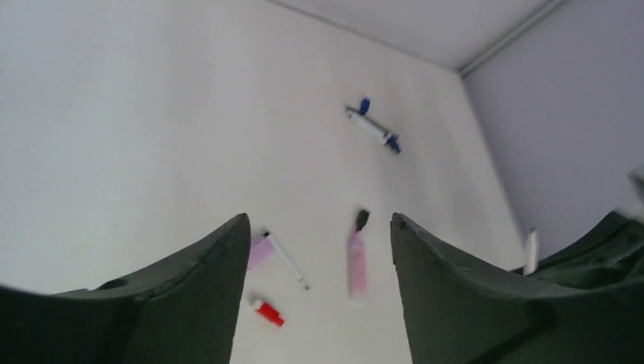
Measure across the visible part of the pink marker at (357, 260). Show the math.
Physical size ≈ 12.4 cm
Opposite edges: (356, 300), (359, 212)
Size in the image = √((359 − 356)² + (300 − 212)²) = 88 px
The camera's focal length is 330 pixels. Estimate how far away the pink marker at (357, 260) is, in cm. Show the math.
Distance = focal length × physical size ÷ size in the image = 330 × 12.4 ÷ 88 = 46.5 cm
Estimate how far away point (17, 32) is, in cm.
34.7
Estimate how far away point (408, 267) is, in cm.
11.7
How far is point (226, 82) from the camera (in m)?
0.463
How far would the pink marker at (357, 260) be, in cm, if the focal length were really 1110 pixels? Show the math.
Distance = focal length × physical size ÷ size in the image = 1110 × 12.4 ÷ 88 = 156.4 cm
